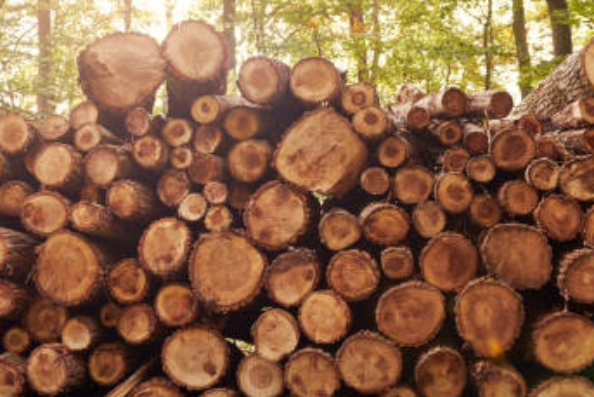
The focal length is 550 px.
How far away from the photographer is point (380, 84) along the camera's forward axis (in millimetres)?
12028

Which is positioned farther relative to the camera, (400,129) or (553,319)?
(400,129)

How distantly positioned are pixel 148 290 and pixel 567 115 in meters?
3.43

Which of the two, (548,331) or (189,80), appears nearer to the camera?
(548,331)

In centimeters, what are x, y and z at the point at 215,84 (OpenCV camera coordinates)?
(-61, -88, 430)

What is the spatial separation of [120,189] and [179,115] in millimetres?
752

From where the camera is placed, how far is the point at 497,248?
12.2ft

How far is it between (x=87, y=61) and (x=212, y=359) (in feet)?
7.88

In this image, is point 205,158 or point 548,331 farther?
point 205,158

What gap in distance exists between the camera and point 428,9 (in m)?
10.1

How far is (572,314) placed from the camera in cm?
351

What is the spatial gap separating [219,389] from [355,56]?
8434 mm

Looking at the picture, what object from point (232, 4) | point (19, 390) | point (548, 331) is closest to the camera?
point (548, 331)

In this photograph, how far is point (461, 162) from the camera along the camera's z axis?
159 inches

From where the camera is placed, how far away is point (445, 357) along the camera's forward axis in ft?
12.0

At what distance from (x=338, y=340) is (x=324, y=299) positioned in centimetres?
32

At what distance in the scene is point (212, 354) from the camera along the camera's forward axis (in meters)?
4.06

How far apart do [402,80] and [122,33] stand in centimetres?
805

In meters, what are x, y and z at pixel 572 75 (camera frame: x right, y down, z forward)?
(2.20, -0.98, 4.22)

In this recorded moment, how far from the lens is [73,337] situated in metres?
4.21

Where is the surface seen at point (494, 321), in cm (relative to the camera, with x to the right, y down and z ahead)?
(130, 81, 357)

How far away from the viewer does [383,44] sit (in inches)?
412

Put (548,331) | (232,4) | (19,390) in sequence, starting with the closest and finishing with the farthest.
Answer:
(548,331) < (19,390) < (232,4)
